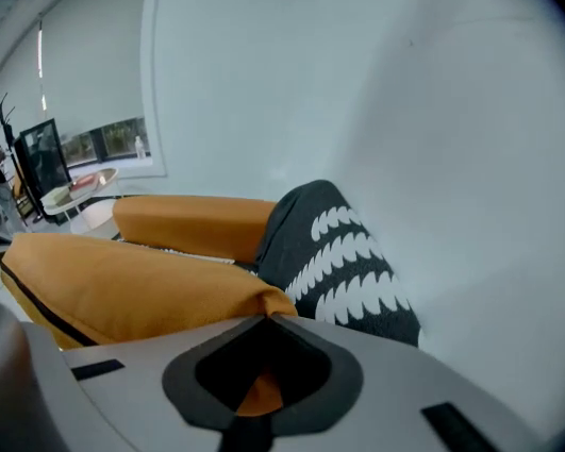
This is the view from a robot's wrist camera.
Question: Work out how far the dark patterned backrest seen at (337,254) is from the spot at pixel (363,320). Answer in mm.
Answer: 86

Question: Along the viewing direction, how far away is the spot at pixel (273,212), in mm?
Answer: 405

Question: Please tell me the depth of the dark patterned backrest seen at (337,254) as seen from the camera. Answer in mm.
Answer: 203

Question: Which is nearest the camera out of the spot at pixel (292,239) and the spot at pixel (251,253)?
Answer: spot at pixel (292,239)

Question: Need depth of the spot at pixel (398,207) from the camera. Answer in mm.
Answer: 154

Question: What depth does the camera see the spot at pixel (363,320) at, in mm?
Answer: 138

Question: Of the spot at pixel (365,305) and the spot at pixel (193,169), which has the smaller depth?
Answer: spot at pixel (365,305)

